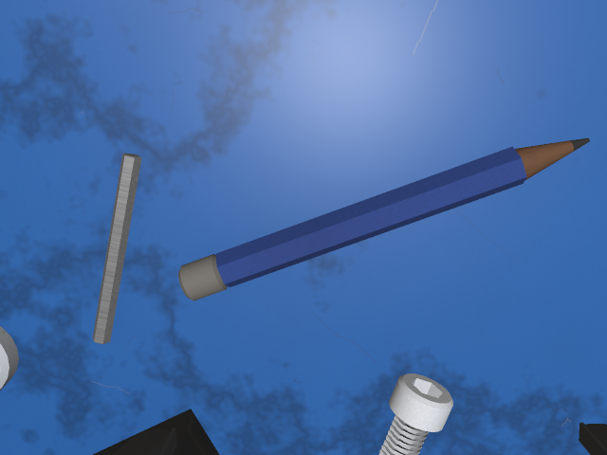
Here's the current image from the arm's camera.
Question: sideways + vertical offset from gripper axis to the driver bit
Use cm.
Answer: 6.5 cm to the left / 3.5 cm up.

Question: To line the hand up with the spot at (244, 120), how far left or right, and how far up or down? Use cm.
Answer: 3.2 cm to the left / 6.8 cm up.

Question: Tell me the sideways distance I'd have to cover to line up with the bolt. Use cm.
Answer: 1.2 cm to the right.

Question: What's the image-vertical offset of the pencil from the gripper's line in the wrist camera? Use cm.
Answer: 4.4 cm up.

Question: Is the robot's tool lined up with the spot at (328, 431), allowing 1 cm of error?
Answer: No.

Question: How far should the end effector advance along its axis to be level with the bolt? Use cm.
Answer: Approx. 2.0 cm.

